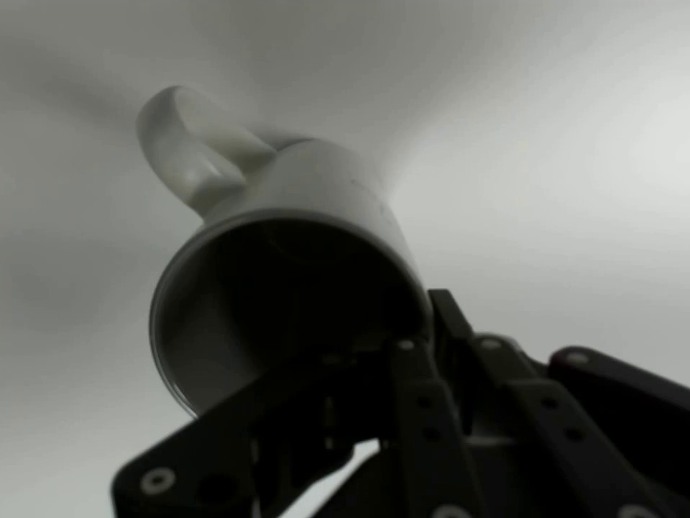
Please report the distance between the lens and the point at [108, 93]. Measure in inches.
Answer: Approx. 9.3 inches.
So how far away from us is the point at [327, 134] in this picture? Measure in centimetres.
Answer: Approx. 25.1 centimetres.
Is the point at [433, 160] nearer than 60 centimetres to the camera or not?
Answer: Yes.
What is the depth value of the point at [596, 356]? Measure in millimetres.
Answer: Approx. 123 millimetres.
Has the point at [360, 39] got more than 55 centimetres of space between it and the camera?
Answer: No.
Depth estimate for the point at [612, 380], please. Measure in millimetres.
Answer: Approx. 114 millimetres.
